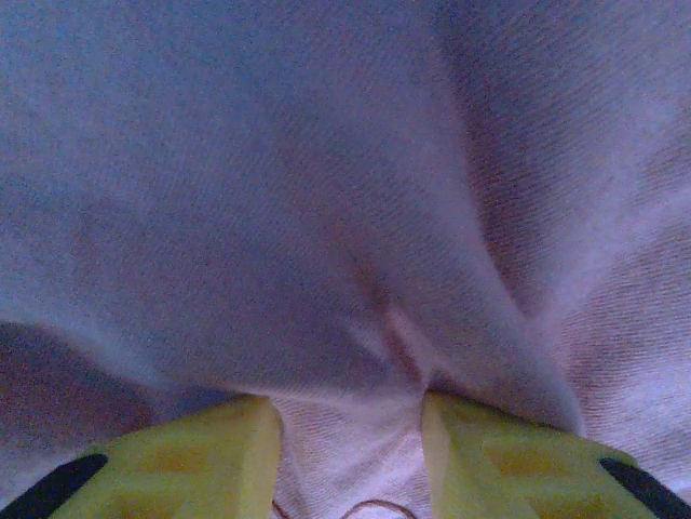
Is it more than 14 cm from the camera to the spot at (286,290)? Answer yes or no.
no
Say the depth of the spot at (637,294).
7.7 cm
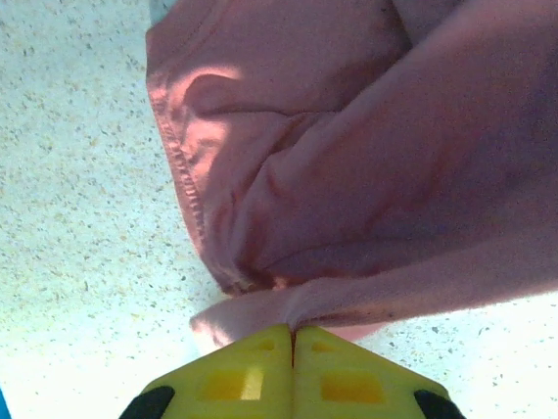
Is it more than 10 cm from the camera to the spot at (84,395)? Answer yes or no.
yes
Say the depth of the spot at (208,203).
22.2 cm
